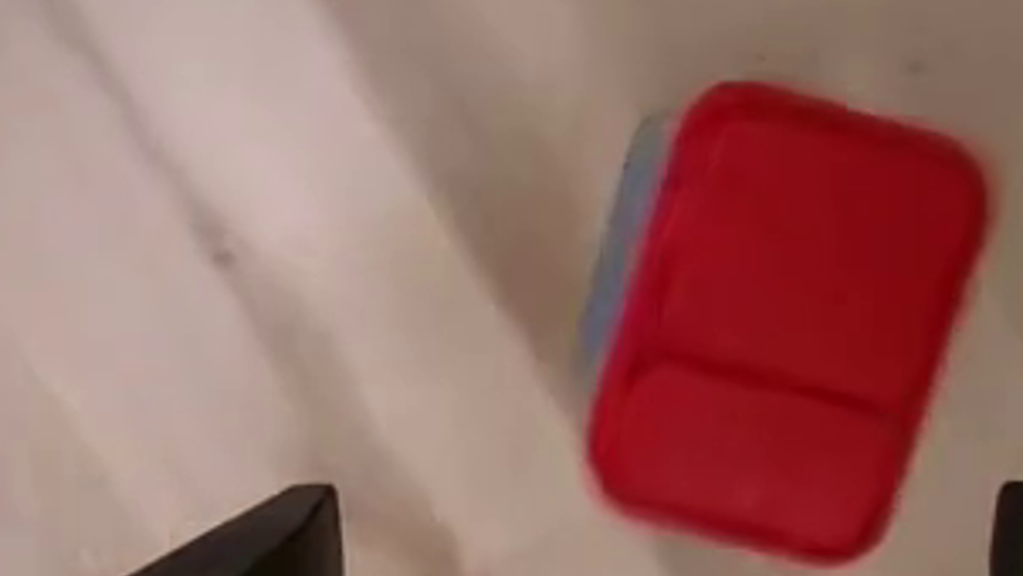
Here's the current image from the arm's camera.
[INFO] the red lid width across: 4.4cm
